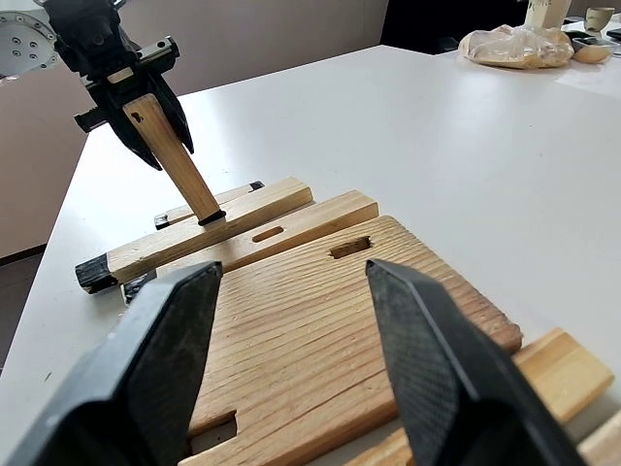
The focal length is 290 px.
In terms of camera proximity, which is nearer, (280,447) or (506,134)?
(280,447)

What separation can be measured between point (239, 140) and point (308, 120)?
12.0cm

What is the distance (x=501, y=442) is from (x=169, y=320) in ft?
0.22

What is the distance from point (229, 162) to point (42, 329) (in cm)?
28.4

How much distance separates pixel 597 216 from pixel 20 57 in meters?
0.49

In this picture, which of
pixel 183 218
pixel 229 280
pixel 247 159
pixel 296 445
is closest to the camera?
pixel 296 445

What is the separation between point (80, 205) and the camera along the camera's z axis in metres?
0.40

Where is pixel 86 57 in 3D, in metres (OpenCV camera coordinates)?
(-0.152, -0.133, 0.203)

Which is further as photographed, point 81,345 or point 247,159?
point 247,159

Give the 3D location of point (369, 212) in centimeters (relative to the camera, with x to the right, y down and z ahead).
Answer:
(5.9, -3.5, 27.0)

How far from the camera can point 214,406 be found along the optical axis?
155 mm

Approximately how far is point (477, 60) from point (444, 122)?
27.9 centimetres

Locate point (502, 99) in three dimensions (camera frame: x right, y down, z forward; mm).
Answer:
(300, -229, 449)

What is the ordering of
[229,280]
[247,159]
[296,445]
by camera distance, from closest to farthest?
[296,445], [229,280], [247,159]

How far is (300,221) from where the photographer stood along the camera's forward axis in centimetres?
26.5

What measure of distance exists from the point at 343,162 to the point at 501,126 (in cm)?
21.3

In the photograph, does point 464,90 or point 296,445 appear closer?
point 296,445

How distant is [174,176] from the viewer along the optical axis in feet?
0.83

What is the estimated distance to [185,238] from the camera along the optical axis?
271mm

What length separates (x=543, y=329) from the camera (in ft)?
0.61

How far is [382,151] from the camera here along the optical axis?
1.255ft

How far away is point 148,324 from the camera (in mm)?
63

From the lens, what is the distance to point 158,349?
63 millimetres
